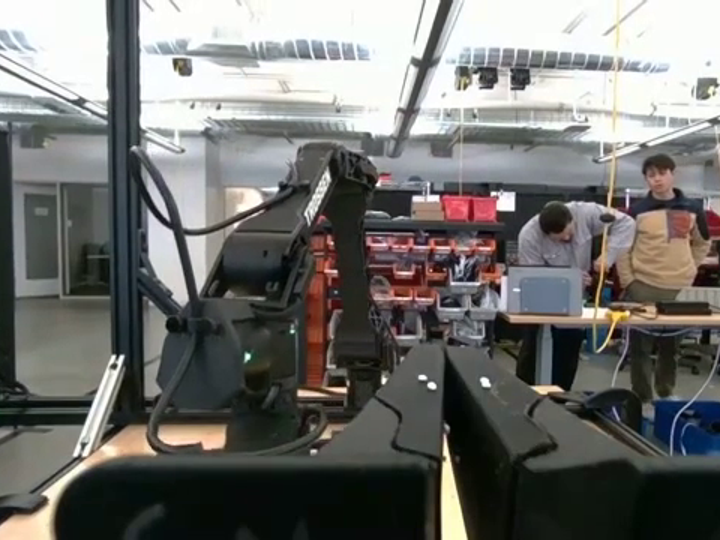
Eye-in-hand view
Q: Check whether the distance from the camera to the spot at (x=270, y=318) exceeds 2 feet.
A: Nope
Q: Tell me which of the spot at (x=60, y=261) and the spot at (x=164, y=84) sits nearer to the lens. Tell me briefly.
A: Should be the spot at (x=164, y=84).
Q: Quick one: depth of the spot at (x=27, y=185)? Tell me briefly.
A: That's 15.9 feet.
